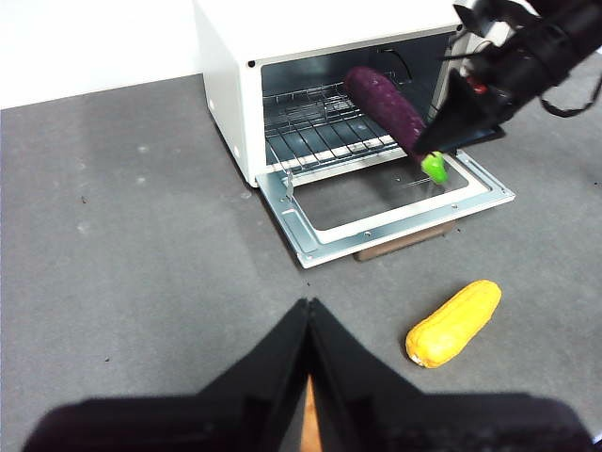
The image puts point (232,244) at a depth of 53 centimeters.
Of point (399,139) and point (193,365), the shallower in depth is point (193,365).
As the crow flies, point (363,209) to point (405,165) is 12 centimeters.
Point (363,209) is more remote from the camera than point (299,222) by 9 centimeters.
